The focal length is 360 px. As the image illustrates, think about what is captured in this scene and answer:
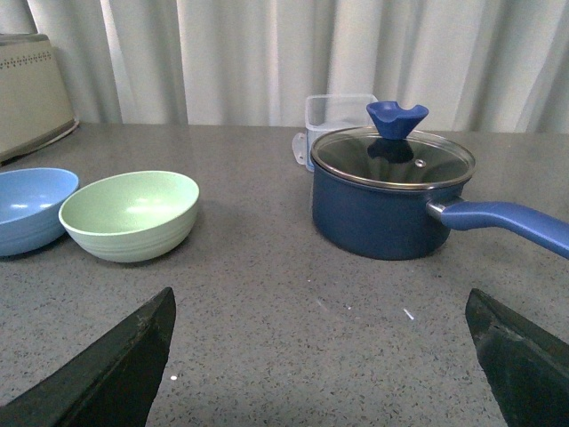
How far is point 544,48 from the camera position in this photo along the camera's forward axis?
656 mm

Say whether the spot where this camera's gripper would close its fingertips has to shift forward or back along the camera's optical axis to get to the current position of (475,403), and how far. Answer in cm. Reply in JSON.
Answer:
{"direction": "forward", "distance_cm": 13.4}

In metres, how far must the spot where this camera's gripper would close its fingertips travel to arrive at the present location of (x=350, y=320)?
0.212

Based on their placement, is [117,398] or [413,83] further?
[413,83]

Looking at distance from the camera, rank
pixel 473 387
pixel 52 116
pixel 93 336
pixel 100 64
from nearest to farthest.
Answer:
pixel 473 387 → pixel 93 336 → pixel 52 116 → pixel 100 64

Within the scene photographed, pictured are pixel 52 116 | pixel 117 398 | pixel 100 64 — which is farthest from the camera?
pixel 100 64

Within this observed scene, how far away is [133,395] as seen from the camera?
0.078 meters

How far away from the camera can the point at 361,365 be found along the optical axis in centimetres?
26.0

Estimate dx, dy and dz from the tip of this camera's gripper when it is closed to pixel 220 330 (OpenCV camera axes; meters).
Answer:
(-0.061, 0.069, 0.188)

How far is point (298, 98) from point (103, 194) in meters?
0.469

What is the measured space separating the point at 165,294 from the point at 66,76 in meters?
0.842

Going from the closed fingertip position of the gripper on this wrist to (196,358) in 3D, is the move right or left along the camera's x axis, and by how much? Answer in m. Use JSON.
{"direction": "left", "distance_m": 0.075}

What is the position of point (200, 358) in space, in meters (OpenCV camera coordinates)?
(-0.064, 0.105, 0.265)

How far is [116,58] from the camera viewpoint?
71.6cm

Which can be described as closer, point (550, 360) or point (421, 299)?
point (550, 360)

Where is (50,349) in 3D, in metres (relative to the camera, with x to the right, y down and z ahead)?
(-0.182, 0.102, 0.272)

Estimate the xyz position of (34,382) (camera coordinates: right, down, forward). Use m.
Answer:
(-0.178, 0.116, 0.248)

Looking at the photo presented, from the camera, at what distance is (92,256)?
0.370 m

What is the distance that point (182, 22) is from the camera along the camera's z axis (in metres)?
0.671

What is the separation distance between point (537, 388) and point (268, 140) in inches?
25.75

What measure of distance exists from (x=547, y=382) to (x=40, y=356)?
1.038 ft

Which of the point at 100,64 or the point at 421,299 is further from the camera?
the point at 100,64

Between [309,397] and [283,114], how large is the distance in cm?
62.5

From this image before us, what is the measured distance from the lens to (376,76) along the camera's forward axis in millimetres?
717

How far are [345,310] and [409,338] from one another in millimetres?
56

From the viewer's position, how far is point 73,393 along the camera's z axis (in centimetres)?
6.2

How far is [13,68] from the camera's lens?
596 mm
